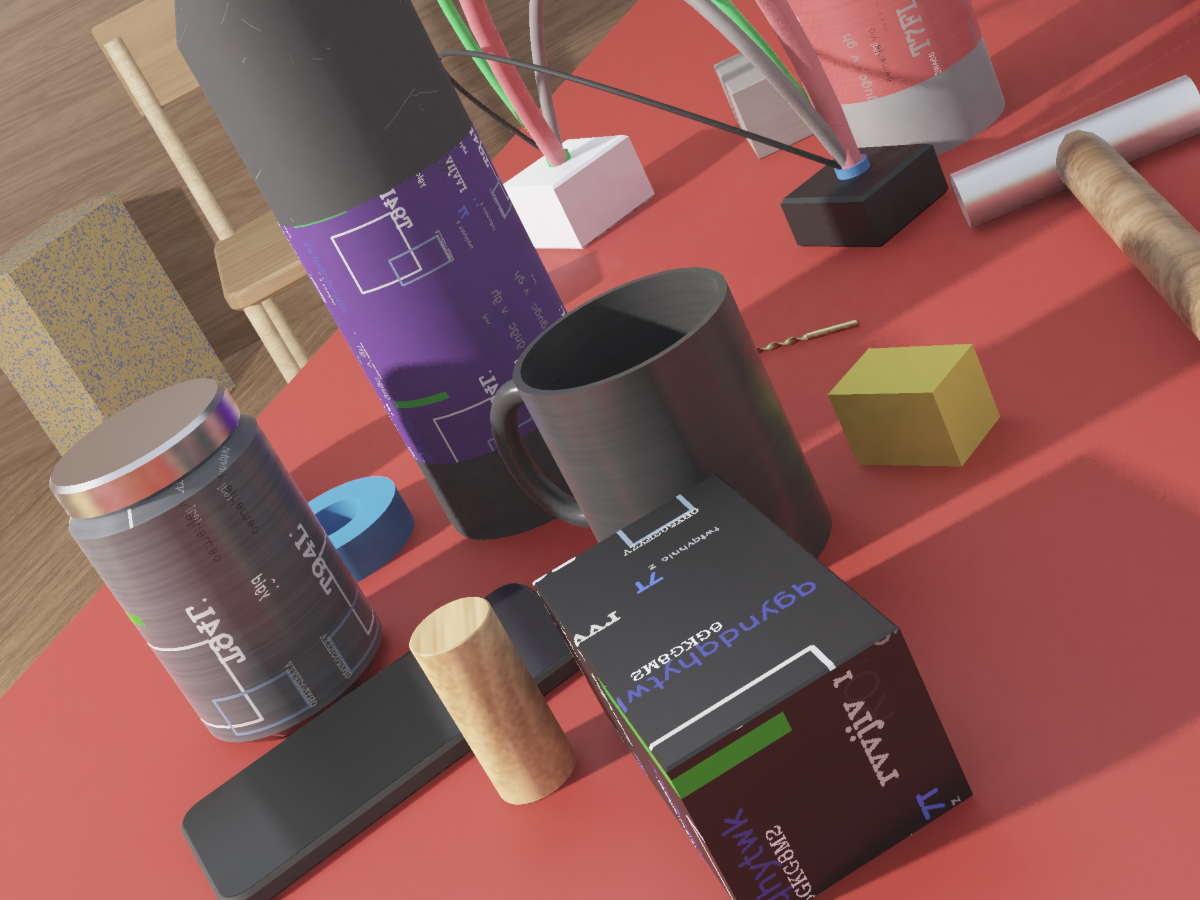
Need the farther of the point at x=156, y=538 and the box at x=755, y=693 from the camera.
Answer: the point at x=156, y=538
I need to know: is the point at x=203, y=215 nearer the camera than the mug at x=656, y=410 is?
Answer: nope
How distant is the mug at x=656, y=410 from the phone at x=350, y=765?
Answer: around 0.168m
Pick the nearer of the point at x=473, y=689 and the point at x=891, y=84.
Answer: the point at x=473, y=689
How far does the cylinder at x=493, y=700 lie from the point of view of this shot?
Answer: around 0.482m
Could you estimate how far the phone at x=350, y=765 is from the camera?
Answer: around 0.549m
